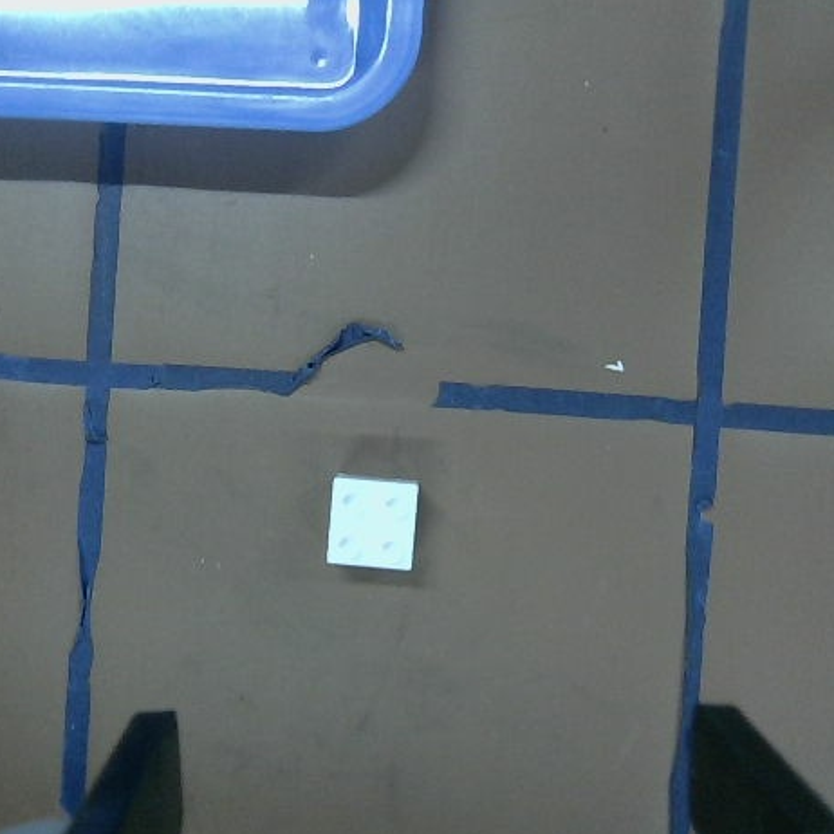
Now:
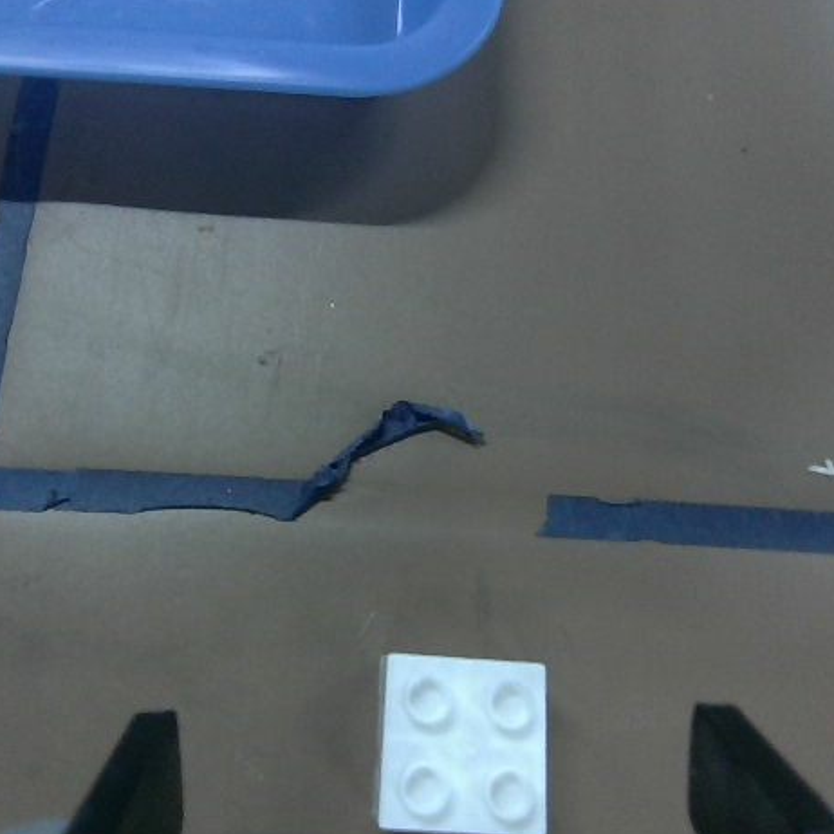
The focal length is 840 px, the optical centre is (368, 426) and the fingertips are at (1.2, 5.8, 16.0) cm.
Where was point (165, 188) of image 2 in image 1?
[202, 173]
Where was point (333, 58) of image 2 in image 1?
[302, 106]
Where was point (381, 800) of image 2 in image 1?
[328, 549]
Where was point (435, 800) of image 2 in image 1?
[354, 551]
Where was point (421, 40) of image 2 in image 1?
[361, 89]
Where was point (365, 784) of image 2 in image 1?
[324, 540]
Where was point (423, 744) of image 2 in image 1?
[349, 524]
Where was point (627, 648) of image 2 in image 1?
[477, 472]
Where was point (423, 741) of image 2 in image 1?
[349, 522]
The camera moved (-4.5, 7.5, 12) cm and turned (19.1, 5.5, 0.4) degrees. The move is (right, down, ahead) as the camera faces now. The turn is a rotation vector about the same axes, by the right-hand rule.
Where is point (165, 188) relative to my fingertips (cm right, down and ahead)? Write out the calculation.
Match in image 1: (202, 173)
Lens distortion: small
Without the rotation = (202, 173) rotated by (-19.1, -5.5, -0.4) degrees = (124, 459)
Parallax in y = 459 − 188 = 271 px
Pixels from centre = 459 − 426 = 33 px
Depth = (focal length × move down − pixels from centre × move ahead) ÷ parallax = (840 × 7.5 − 33 × 12) ÷ 271 = (6300 − 396) ÷ 271 = 5904 ÷ 271 = 21.8 cm
Right of the camera = (x − centre x) × depth ÷ focal length = (165 − 368) × 21.8 ÷ 840 = -5.3 cm
Down from the camera = (y − centre y) × depth ÷ focal length = (188 − 426) × 21.8 ÷ 840 = -6.2 cm
From the fingertips = (right, down, depth) − fingertips = (-5.3, -6.2, 21.8) − (1.2, 5.8, 16.0) = (-6.5, -12.0, 5.8) cm
Between the fingers? no
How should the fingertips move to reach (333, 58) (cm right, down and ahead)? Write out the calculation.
Match in image 1: (302, 106)
Lens distortion: small
Without the rotation = (302, 106) rotated by (-19.1, -5.5, -0.4) degrees = (225, 399)
Parallax in y = 399 − 58 = 341 px
Pixels from centre = 399 − 426 = -27 px
Depth = (focal length × move down − pixels from centre × move ahead) ÷ parallax = (840 × 7.5 − (-27) × 12) ÷ 341 = (6300 − (-324)) ÷ 341 = 6624 ÷ 341 = 19.4 cm
Right of the camera = (x − centre x) × depth ÷ focal length = (333 − 368) × 19.4 ÷ 840 = -0.8 cm
Down from the camera = (y − centre y) × depth ÷ focal length = (58 − 426) × 19.4 ÷ 840 = -8.5 cm
From the fingertips = (right, down, depth) − fingertips = (-0.8, -8.5, 19.4) − (1.2, 5.8, 16.0) = (-2.0, -14.3, 3.4) cm
Between the fingers? no
